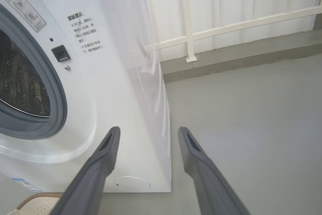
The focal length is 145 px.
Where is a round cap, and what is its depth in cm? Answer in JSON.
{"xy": [131, 184], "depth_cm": 40.7}
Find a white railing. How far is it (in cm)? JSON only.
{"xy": [189, 36], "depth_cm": 87.8}
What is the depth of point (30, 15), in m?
0.188
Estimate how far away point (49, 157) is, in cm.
39.6
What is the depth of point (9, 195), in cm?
58.9
